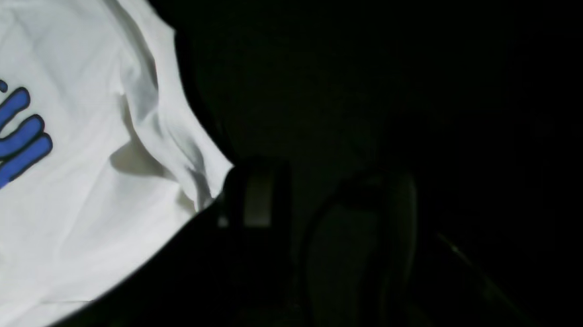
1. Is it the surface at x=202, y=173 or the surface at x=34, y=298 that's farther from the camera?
the surface at x=34, y=298
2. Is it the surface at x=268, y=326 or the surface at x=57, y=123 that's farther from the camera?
the surface at x=57, y=123
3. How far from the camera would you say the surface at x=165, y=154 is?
approximately 27.2cm
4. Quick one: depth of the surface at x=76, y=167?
approximately 30.4cm
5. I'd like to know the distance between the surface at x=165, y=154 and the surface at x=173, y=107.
approximately 3.5cm
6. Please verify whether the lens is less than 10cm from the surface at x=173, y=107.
no
